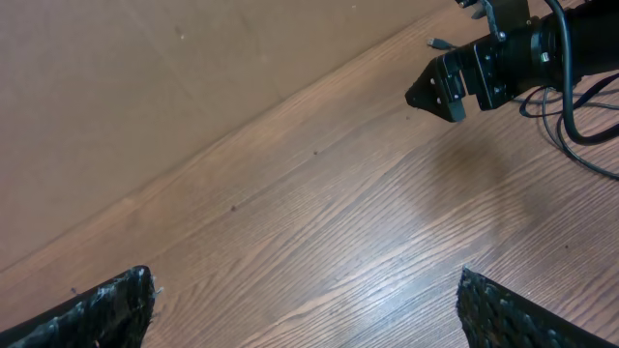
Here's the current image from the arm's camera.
Determine whether the spot at (559, 271) is positioned at a distance of less than 900 mm from the camera. Format: JSON
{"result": true}

is the spot at (355, 295) further away than 300 mm from cam
Format: JSON
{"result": true}

Find which of the spot at (338, 282) and the spot at (100, 326) lies farther from the camera. Format: JSON
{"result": "spot at (338, 282)"}

what is distance between the spot at (355, 295) and the spot at (297, 308)
Report lengths in mm. Format: JSON
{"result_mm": 90}

Can you tell how far the spot at (134, 43) is from the camera in mm? Format: JSON
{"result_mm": 456}

